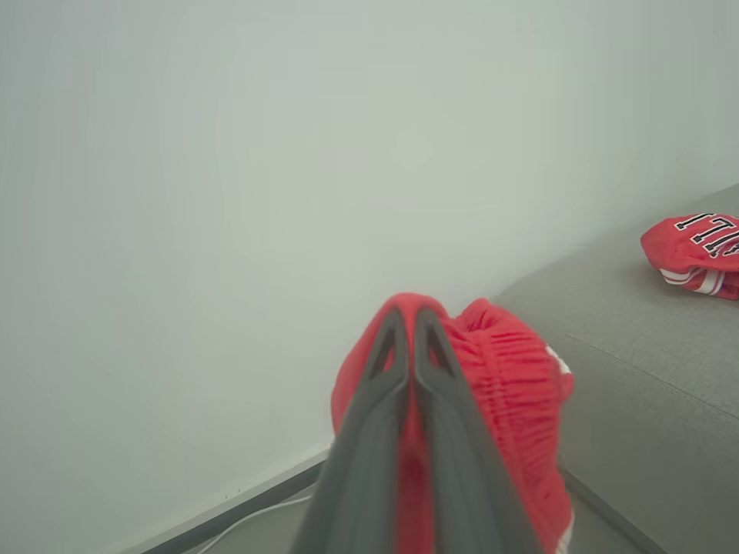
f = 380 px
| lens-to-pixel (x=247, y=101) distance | 53.4 cm. |
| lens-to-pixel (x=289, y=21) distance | 52.1 cm. |
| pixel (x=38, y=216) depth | 48.7 cm. |
